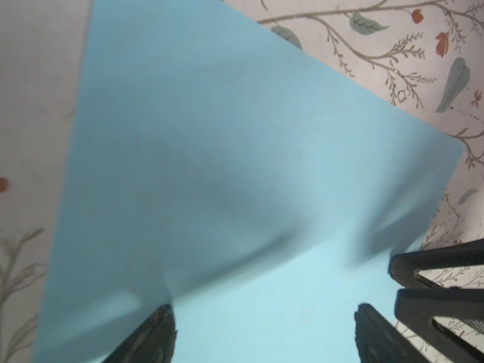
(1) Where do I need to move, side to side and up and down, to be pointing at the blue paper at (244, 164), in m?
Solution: Move 0.009 meters to the left and 0.054 meters up to align with the blue paper at (244, 164).
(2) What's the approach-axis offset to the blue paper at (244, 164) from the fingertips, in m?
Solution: Estimated 0.027 meters.
